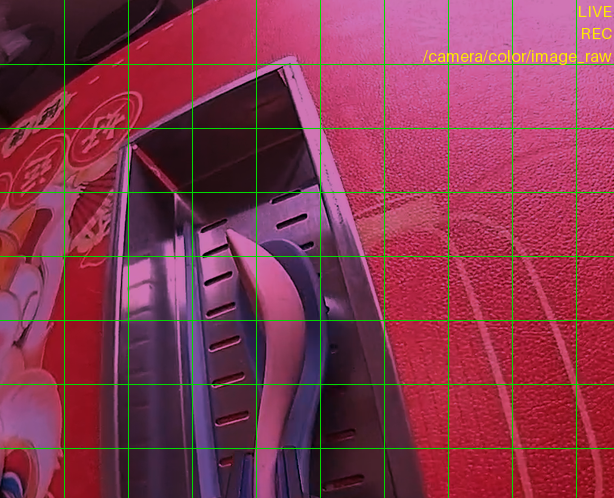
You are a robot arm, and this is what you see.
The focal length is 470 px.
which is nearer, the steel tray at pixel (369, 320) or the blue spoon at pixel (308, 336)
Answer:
the steel tray
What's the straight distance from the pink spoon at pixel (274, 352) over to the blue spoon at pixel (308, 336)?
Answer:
around 1.6cm
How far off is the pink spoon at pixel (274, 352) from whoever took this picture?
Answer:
around 13.6cm
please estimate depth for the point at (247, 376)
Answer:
around 17.3cm
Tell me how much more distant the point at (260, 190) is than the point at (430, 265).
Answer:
around 5.3cm
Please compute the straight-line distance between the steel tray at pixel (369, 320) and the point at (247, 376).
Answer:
around 6.9cm
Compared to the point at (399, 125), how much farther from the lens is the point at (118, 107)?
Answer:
around 12.4cm
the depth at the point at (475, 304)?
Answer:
around 15.8cm
